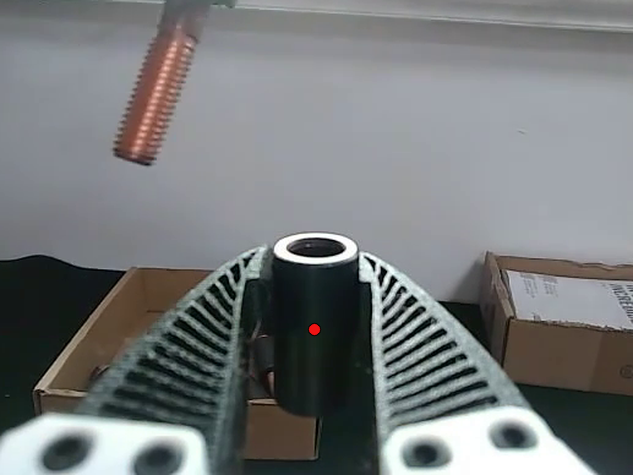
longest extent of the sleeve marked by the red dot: 0.042 metres.
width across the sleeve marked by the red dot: 0.018 metres.
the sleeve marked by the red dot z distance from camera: 0.120 metres.
